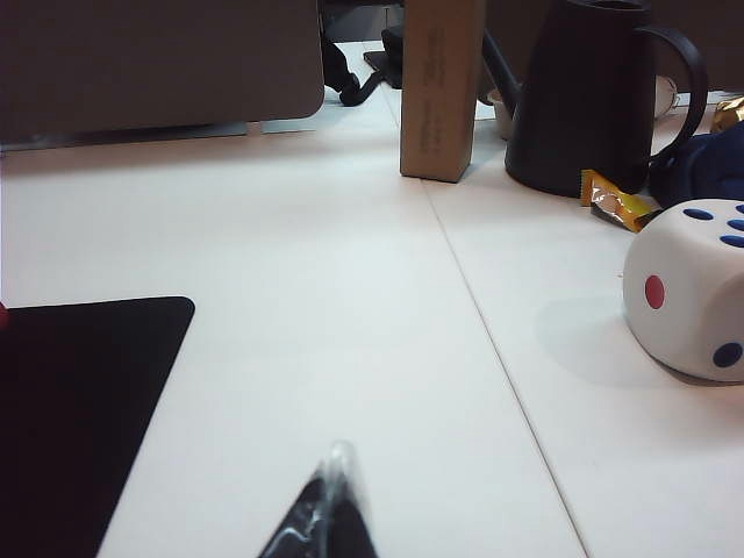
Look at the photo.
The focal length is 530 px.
The horizontal offset in the image from the tool tip to the big white dice @ <691, 286> is 17.0 cm right.
The big white dice @ <691, 286> sits 28.0 cm from the camera.
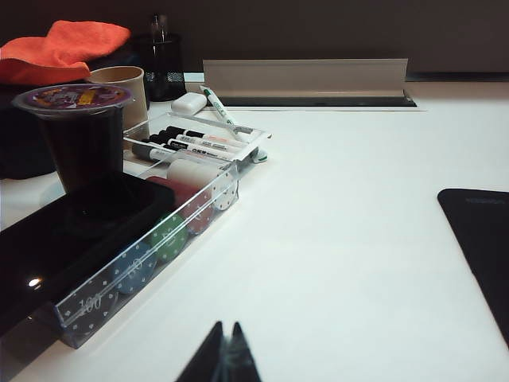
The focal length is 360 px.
The horizontal offset in the image from the tool tip to the dark cup @ <79, 139> is 14.6 cm left.
The dark cup @ <79, 139> sits 30.4 cm from the camera.
